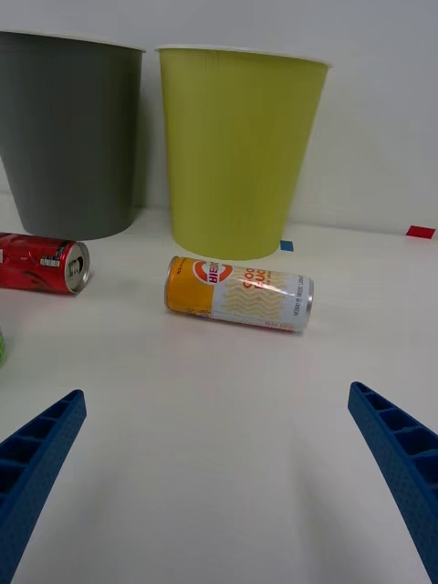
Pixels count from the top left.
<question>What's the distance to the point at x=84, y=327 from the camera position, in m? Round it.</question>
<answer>0.33 m</answer>
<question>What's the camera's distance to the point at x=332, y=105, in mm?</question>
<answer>514 mm</answer>
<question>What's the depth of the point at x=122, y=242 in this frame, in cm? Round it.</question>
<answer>49 cm</answer>
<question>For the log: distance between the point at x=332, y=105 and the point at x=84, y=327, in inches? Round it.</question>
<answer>18 in</answer>
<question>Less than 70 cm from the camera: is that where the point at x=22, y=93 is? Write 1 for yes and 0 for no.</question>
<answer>1</answer>
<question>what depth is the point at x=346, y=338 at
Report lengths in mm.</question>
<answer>344 mm</answer>
